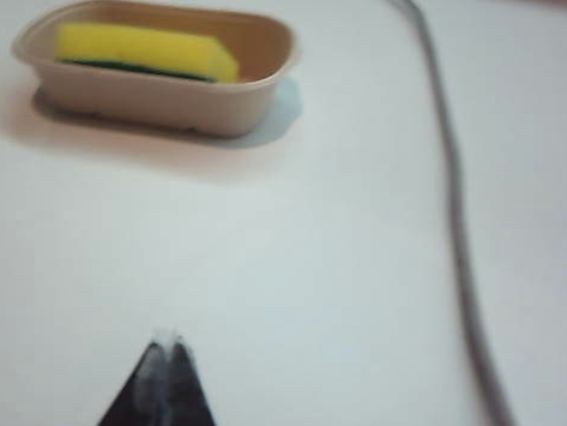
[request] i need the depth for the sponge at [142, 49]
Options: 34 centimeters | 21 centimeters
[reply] 34 centimeters
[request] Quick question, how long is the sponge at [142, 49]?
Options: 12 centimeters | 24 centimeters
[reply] 12 centimeters
